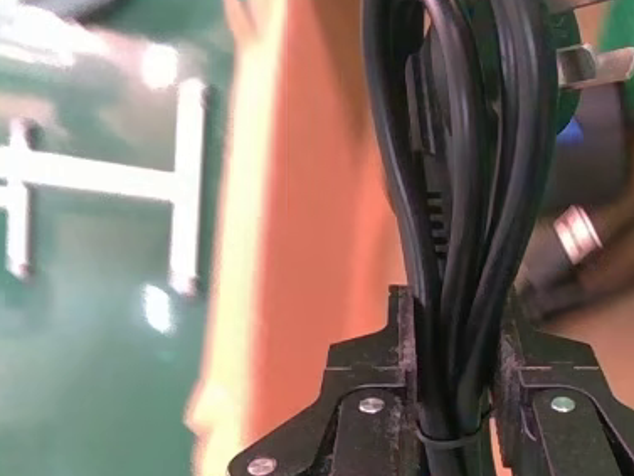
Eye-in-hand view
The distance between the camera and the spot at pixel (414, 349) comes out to 5.3 inches.
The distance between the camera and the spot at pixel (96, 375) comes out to 20.8 inches.
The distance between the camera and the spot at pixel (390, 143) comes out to 5.8 inches.
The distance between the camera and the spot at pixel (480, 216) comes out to 5.2 inches.
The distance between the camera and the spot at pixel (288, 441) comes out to 4.4 inches.
